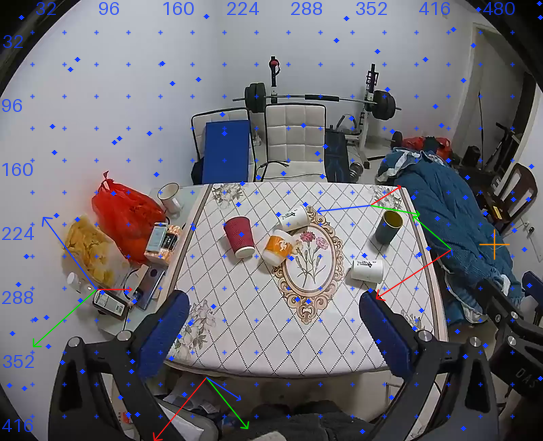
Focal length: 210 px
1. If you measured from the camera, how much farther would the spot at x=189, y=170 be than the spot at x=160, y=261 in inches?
Close to 26.4 inches.
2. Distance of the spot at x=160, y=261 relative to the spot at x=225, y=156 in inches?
Roughly 33.1 inches in a straight line.
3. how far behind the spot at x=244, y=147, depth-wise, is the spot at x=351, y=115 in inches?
About 32.0 inches further away.
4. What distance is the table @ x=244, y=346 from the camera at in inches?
About 19.0 inches.
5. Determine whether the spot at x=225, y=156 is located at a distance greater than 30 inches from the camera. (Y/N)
Y
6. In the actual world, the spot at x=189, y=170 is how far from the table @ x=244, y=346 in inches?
About 46.6 inches apart.
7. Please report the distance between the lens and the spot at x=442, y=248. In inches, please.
39.6 inches.
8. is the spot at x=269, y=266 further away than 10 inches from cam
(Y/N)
Y
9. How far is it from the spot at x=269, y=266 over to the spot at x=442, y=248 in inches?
Straight line: 46.2 inches.
